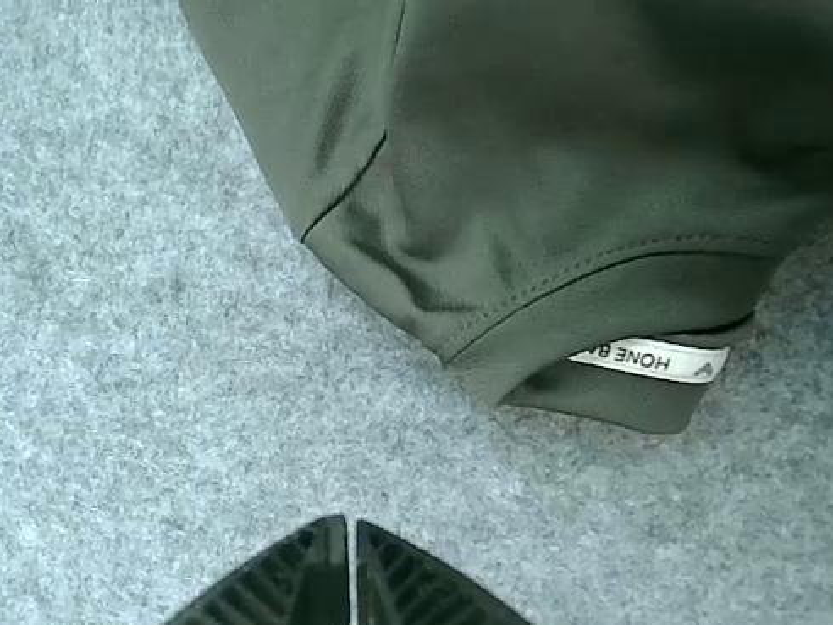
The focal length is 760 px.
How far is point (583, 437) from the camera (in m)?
0.228
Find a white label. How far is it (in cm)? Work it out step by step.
Location: (640, 356)
Edge pixels: (582, 352), (721, 367)
Span in the image = √((721 - 582)² + (367 - 352)²) = 140 px
True span ≈ 3.5 cm
Distance = focal length × true span / span in the image = 760 × 3.5 / 140 = 19.0 cm
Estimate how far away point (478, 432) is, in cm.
23.4
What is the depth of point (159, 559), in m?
0.265
